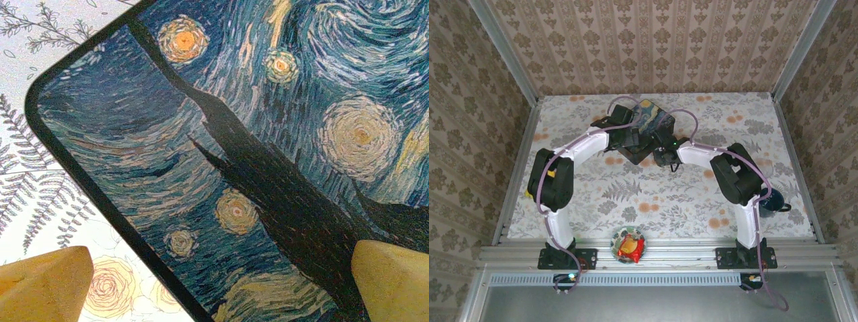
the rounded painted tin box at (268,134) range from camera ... 4in
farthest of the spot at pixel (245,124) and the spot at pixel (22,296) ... The spot at pixel (245,124)
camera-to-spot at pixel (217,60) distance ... 5in
